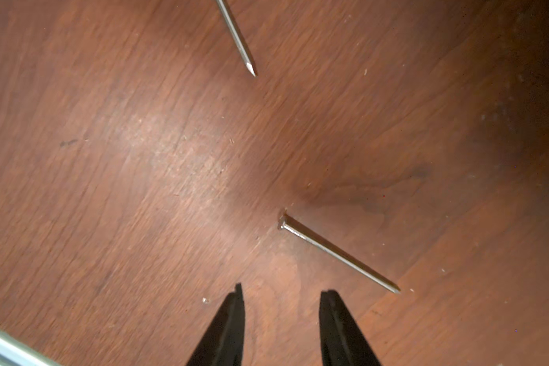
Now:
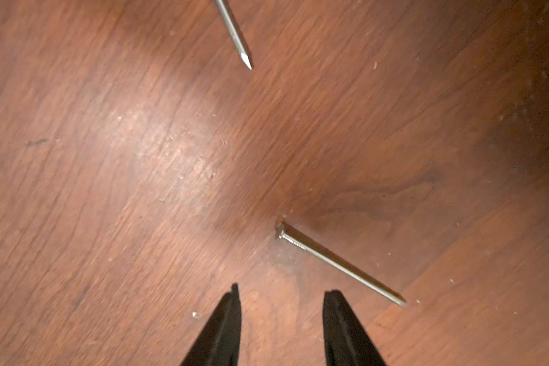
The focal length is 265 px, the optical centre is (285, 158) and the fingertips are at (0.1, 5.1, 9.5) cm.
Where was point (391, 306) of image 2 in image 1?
[387, 294]
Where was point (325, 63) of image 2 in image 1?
[321, 70]
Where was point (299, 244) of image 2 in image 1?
[300, 234]
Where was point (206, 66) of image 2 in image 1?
[215, 74]
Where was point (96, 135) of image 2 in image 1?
[120, 135]
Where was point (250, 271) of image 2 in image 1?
[255, 259]
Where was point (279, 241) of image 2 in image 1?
[281, 231]
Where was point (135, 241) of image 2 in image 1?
[152, 231]
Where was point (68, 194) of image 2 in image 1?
[94, 188]
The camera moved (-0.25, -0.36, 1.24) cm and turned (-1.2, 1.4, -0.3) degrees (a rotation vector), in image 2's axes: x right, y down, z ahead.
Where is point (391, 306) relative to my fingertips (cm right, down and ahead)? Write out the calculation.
In image 1: (387, 294)
Lens distortion: small
Corrected for the turn = (387, 294) rotated by (1.2, -1.4, 0.3) degrees = (378, 286)
Parallax in y = 286 − 306 = -20 px
Pixels from centre = 286 − 158 = 128 px
Depth = (focal length × move down − pixels from centre × move ahead) ÷ parallax = (265 × (-0.36) − 128 × 1.24) ÷ (-20) = (-95.4 − 158.72) ÷ (-20) = -254.12 ÷ (-20) = 12.7 cm
Right of the camera ≈ 5.1 cm
Down from the camera ≈ 6.6 cm
From the fingertips = (right, down, depth) − fingertips = (5.1, 6.6, 12.7) − (0.1, 5.1, 9.5) = (5.0, 1.5, 3.2) cm
Is that point where the fingertips would close? no
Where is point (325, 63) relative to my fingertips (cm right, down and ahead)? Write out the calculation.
In image 1: (321, 70)
Lens distortion: small
Corrected for the turn = (321, 70) rotated by (1.2, -1.4, 0.3) degrees = (315, 64)
Parallax in x = 315 − 325 = -10 px
Pixels from centre = 315 − 285 = 30 px
Depth = (focal length × move right − pixels from centre × move ahead) ÷ parallax = (265 × (-0.25) − 30 × 1.24) ÷ (-10) = (-66.25 − 37.2) ÷ (-10) = -103.45 ÷ (-10) = 10.3 cm
Right of the camera ≈ 1.6 cm
Down from the camera ≈ -3.5 cm
From the fingertips = (right, down, depth) − fingertips = (1.6, -3.5, 10.3) − (0.1, 5.1, 9.5) = (1.5, -8.6, 0.8) cm
Is that point where the fingertips would close? no
